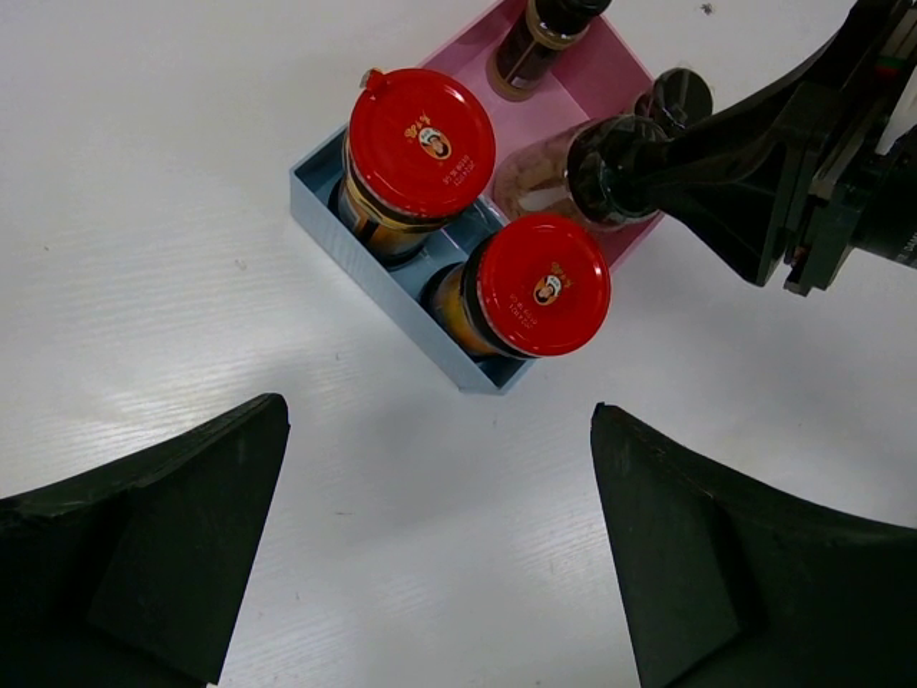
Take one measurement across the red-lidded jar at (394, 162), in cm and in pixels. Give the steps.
True span ≈ 6.1 cm
Edge pixels: (344, 146), (480, 192)
Span in the image = √((480 - 344)² + (192 - 146)²) = 144 px
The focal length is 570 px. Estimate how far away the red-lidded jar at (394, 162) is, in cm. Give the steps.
Distance from the camera = focal length · true span / span in the image = 570 · 6.1 / 144 = 24.1 cm
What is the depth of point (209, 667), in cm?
10.8
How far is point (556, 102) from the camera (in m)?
0.417
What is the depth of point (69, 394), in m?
0.314
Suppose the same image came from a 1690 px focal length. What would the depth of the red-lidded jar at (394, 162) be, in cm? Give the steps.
Distance from the camera = focal length · true span / span in the image = 1690 · 6.1 / 144 = 71.6 cm
